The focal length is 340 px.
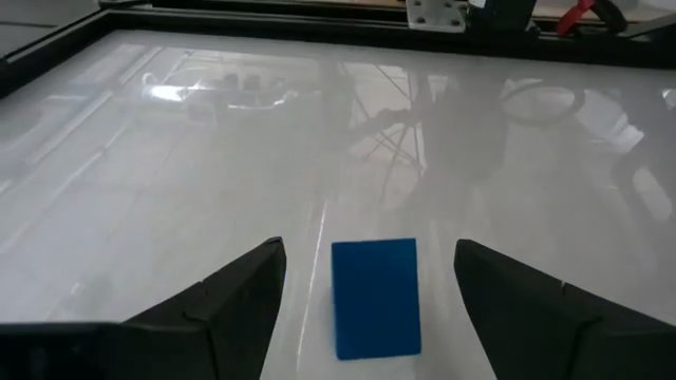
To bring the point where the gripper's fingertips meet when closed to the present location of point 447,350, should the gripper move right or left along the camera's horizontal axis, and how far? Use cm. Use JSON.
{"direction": "right", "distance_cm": 2.8}

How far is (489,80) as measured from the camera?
267 mm

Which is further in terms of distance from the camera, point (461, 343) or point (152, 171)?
point (152, 171)

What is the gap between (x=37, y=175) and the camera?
18.0 centimetres

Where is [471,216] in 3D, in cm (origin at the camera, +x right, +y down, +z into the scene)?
(6.3, 1.2, 16.6)

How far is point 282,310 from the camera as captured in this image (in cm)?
13.0

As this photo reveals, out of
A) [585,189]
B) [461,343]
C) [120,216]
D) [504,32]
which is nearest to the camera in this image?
[461,343]

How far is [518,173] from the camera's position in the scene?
0.619ft

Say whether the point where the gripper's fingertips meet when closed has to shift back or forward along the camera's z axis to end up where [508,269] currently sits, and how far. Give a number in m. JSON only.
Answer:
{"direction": "back", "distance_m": 0.028}

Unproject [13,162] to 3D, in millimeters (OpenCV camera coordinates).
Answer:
(-181, -17, 187)

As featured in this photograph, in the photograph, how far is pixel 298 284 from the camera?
138 mm

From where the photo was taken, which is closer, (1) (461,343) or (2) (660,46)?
(1) (461,343)

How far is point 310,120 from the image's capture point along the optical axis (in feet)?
0.73

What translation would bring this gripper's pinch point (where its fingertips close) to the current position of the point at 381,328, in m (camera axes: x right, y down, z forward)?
(0.004, 0.027, 0.005)

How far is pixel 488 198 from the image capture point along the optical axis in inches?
6.88

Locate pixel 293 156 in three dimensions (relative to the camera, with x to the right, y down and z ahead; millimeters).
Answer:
(-27, -21, 196)

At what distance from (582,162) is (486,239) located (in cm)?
9.3

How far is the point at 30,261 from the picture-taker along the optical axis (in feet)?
0.47

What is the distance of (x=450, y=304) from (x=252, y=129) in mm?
152

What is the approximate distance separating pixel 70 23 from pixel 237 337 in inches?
14.08

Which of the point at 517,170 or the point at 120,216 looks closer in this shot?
the point at 120,216

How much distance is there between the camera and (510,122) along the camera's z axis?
8.86 inches

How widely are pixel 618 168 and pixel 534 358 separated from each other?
0.18 m

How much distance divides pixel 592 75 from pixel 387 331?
29.0cm

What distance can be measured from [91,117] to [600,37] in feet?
1.29

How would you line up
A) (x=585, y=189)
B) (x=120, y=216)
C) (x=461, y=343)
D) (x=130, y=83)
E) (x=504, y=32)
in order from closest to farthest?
(x=461, y=343)
(x=120, y=216)
(x=585, y=189)
(x=130, y=83)
(x=504, y=32)

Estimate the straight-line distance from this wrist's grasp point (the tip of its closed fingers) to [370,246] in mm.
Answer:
8
